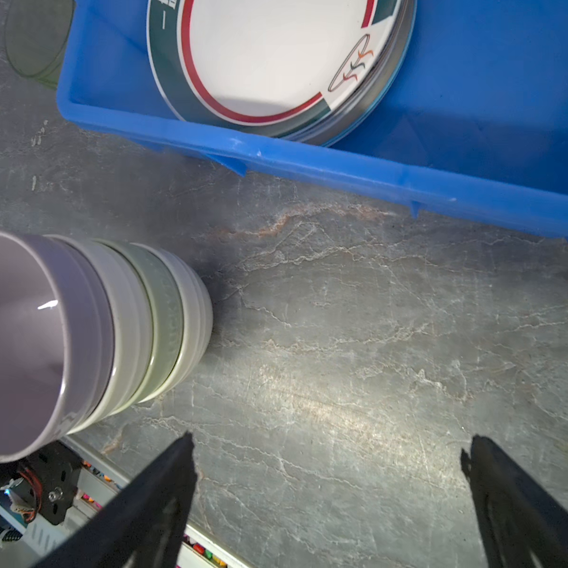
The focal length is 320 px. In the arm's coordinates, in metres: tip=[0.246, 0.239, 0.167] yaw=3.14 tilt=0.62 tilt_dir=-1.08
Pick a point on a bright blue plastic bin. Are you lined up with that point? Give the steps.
Bright blue plastic bin: pixel (549, 123)
Spot straight below the gripper: (395, 359)
Offset right in the picture ≈ 0.105 m
Offset up in the picture ≈ 0.151 m
Picture right, in the arm's axes = (cos(yaw), sin(yaw)) = (cos(3.14), sin(3.14)) = (-1.000, 0.002)
Picture up, in the arm's axes = (-sin(yaw), cos(yaw)) = (-0.002, -1.000)
Move = offset right × picture right + offset up × picture up = 0.105 × (-1.000, 0.002) + 0.151 × (-0.002, -1.000) = (-0.105, -0.151) m
Target = tip + move = (0.246, 0.239) + (-0.105, -0.151) = (0.141, 0.088) m
Length of the move = √((-0.105)² + (-0.151)²) = 0.184 m
Lined up (within 0.02 m)? 0.184 ≥ 0.02, so no
